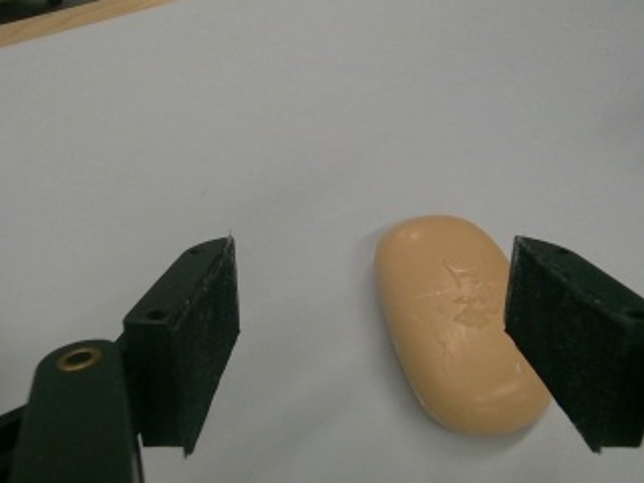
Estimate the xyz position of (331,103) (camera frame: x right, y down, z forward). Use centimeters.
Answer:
(0.6, -8.5, 27.0)

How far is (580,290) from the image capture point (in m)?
0.077

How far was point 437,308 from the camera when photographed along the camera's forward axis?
6.36 inches

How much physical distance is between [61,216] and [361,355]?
159 mm

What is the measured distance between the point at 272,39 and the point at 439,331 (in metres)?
0.248

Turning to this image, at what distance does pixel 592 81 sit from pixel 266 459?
0.307 m

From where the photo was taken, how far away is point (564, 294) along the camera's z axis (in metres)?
0.080

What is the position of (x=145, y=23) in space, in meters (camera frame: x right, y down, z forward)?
(-0.130, -0.162, 0.323)

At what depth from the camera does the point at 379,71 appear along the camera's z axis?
292mm

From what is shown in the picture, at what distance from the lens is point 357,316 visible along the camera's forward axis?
18.5 centimetres

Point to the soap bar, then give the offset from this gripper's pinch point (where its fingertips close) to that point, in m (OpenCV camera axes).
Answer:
(457, 323), offset (0.039, 0.022, 0.045)

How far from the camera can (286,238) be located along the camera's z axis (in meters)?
0.209

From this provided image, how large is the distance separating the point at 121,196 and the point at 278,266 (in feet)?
0.301

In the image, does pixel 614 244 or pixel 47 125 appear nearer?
pixel 614 244

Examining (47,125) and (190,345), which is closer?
(190,345)

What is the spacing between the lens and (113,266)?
0.197 meters

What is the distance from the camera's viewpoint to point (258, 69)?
0.951 ft

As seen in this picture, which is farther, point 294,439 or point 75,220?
point 75,220
